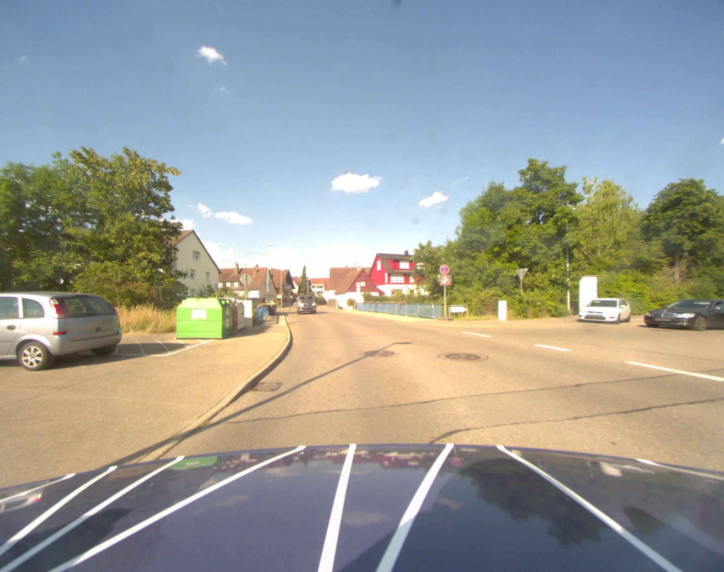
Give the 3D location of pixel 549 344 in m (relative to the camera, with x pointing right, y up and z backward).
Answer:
(6.20, -1.95, -9.63)

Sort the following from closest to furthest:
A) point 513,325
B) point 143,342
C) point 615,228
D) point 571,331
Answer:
point 143,342 → point 571,331 → point 513,325 → point 615,228

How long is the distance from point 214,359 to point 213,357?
32 centimetres

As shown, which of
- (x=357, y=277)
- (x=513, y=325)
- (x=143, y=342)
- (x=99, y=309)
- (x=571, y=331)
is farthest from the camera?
(x=357, y=277)

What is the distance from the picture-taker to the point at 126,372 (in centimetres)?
604

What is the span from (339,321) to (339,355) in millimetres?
10813

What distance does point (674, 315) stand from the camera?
14.3 meters

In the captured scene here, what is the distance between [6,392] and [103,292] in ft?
46.4

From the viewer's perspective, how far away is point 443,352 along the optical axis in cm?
858

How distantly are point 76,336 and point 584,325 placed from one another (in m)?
21.8

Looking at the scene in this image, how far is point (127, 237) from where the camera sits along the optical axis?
18205mm

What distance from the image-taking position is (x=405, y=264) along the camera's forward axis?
54.6 meters

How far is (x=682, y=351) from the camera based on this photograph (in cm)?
821

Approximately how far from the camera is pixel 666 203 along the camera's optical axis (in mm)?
46702

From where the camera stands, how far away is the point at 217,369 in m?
6.37

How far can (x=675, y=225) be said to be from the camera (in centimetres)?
4696

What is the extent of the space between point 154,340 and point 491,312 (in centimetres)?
1774

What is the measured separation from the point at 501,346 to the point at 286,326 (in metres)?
10.9

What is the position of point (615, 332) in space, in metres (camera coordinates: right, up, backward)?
(11.61, -2.18, -13.48)

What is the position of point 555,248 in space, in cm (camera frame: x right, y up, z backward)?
(1457, 273, -2235)

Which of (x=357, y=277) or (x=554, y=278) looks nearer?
(x=554, y=278)

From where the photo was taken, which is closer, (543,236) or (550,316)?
(550,316)

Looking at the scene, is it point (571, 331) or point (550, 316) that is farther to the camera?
point (550, 316)
